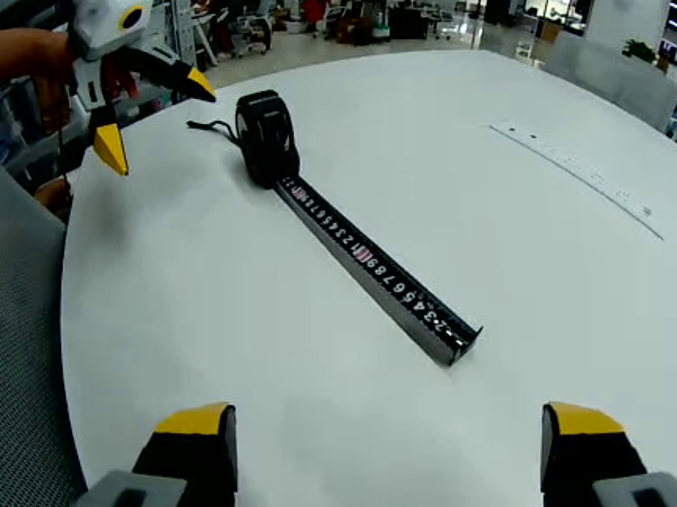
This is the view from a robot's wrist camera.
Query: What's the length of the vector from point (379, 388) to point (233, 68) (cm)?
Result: ~406.2 centimetres
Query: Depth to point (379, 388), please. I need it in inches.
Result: ~7.1 inches
